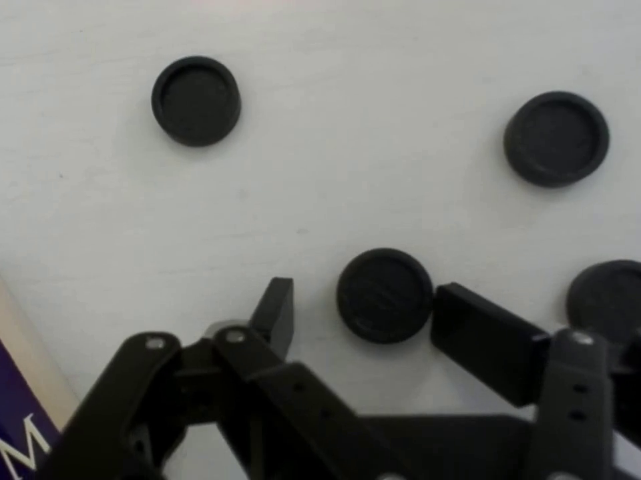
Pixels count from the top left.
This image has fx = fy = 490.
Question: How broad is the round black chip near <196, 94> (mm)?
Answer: The round black chip near <196, 94>: about 32 millimeters.

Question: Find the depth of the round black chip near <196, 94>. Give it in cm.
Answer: Around 17.4 centimeters.

